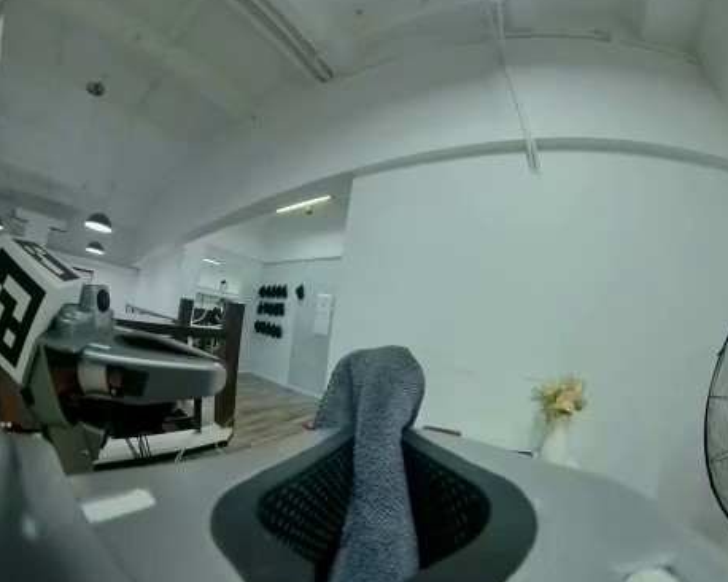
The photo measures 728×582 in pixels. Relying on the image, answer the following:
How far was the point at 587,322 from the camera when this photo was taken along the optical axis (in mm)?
709

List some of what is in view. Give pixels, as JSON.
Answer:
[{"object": "grey cloth", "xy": [369, 517]}]

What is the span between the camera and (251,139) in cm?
239.4

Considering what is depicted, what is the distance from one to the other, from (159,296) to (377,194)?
483.1cm

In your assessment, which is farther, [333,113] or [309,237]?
[309,237]

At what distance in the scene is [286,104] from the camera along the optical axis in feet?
7.27

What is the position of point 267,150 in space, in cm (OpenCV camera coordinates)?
(-93.1, -136.2, 210.4)

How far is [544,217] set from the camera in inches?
34.42

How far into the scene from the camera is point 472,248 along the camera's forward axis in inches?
39.98

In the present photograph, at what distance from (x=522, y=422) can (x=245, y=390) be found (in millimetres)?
3804

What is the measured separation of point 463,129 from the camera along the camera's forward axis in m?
1.12

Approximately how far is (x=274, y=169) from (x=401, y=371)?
2274mm

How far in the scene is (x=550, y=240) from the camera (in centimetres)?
84.5

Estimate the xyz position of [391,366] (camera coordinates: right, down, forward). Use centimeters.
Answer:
(1.3, 3.6, 10.9)

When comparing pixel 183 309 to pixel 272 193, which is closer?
pixel 272 193

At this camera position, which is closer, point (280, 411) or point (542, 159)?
point (542, 159)

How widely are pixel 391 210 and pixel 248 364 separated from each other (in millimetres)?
4547

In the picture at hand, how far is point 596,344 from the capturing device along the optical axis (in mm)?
671
